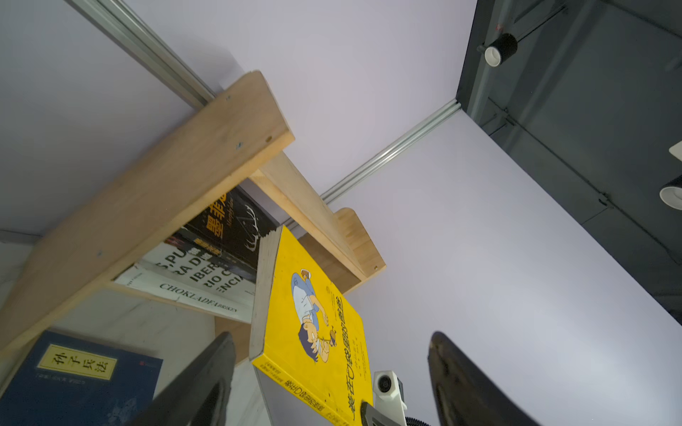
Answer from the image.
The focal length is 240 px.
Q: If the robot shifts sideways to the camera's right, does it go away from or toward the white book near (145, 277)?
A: away from
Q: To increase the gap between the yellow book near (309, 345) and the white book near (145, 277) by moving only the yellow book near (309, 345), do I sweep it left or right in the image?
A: right
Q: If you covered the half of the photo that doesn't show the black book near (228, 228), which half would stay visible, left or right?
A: left
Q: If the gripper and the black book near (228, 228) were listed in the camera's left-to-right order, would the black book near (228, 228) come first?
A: yes
